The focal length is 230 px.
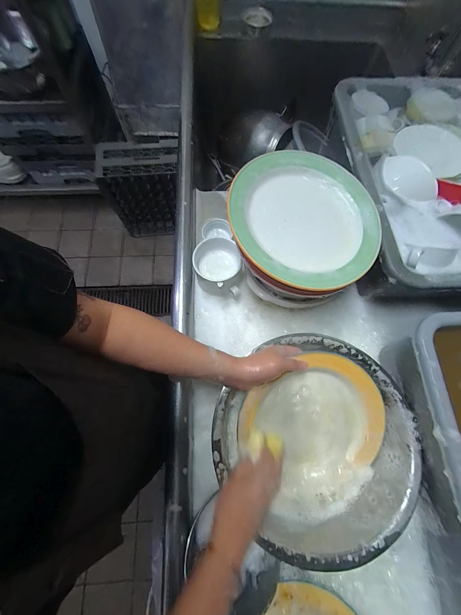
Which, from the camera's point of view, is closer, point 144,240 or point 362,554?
point 362,554

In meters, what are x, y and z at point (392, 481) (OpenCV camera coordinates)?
(0.264, 0.283, 0.375)

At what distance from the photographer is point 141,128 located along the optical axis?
1.127 metres

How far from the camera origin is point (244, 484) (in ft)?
1.087

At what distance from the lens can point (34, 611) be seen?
0.466m

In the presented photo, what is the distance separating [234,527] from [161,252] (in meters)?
1.383

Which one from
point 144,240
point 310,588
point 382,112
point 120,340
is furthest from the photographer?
point 144,240

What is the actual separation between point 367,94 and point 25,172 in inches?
62.06

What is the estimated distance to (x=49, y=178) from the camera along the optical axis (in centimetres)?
125.9

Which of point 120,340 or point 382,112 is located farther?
point 382,112

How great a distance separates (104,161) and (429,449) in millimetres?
1409

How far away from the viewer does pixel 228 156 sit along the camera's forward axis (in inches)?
46.97

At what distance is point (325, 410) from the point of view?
413 millimetres

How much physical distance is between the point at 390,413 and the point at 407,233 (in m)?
0.321

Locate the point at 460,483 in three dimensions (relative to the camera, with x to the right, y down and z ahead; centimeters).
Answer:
(29.1, 22.4, 29.2)

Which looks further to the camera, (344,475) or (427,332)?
(344,475)

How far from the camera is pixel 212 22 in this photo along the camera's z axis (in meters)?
0.843

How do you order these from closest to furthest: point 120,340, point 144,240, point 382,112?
point 120,340
point 382,112
point 144,240

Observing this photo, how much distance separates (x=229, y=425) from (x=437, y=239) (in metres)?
0.488

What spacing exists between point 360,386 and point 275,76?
1319 mm

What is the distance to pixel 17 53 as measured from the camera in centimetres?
93.2

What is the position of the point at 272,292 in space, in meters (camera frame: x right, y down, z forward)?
(0.085, -0.031, 0.472)

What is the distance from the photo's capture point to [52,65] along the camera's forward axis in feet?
3.128
